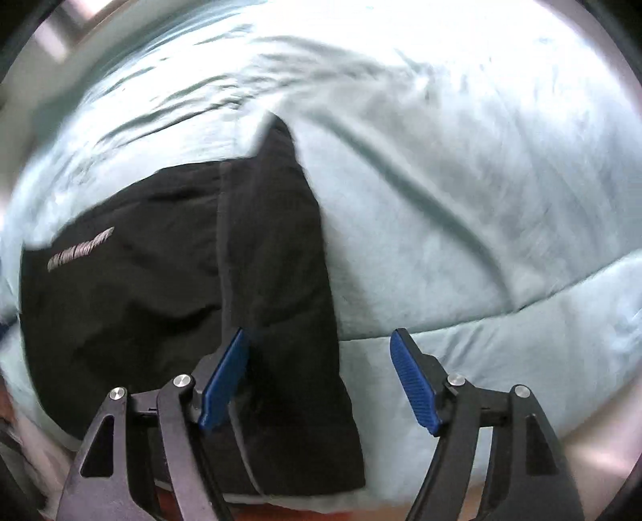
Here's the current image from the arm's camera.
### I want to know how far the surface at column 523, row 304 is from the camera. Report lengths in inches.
~5.7 in

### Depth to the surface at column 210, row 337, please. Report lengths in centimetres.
~14.6 cm

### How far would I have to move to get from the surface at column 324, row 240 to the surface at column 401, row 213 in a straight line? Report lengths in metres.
~0.059 m

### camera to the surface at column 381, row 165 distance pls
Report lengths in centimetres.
~17.8 cm

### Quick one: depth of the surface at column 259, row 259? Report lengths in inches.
~5.7 in

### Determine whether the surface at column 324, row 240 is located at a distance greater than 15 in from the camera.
no

